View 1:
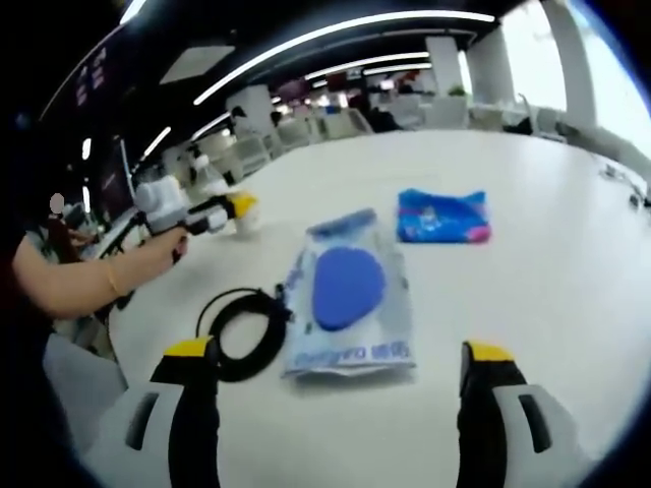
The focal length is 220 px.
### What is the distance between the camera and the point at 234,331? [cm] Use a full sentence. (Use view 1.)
The photo places the point at 234,331 at a depth of 21.5 centimetres.

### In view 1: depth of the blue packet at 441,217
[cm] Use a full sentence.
The distance from the camera to the blue packet at 441,217 is 26.2 centimetres.

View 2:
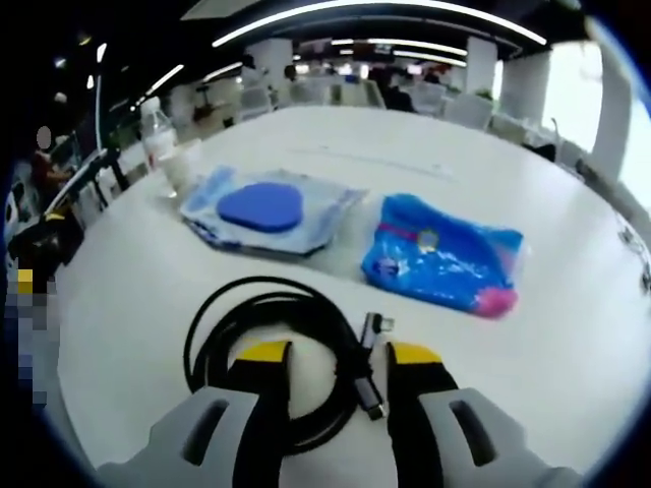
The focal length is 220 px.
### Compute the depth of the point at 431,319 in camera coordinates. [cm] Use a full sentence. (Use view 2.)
The depth at the point at 431,319 is 13.3 centimetres.

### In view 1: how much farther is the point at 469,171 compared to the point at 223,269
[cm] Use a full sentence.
Behind the point at 223,269, at a greater camera distance, sits the point at 469,171, by 6.3 centimetres.

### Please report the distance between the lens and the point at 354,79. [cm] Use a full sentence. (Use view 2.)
The range from the camera to the point at 354,79 is 327.8 centimetres.

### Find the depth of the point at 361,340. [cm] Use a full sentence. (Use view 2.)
Looking through the camera, the point at 361,340 is about 11.7 centimetres away.

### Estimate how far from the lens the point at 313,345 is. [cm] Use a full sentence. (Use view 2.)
Measured from the camera, the point at 313,345 is 12.5 centimetres away.

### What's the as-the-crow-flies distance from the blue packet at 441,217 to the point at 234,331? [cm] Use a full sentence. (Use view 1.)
The estimated distance from the point at 234,331 to the blue packet at 441,217 is 29.6 centimetres.

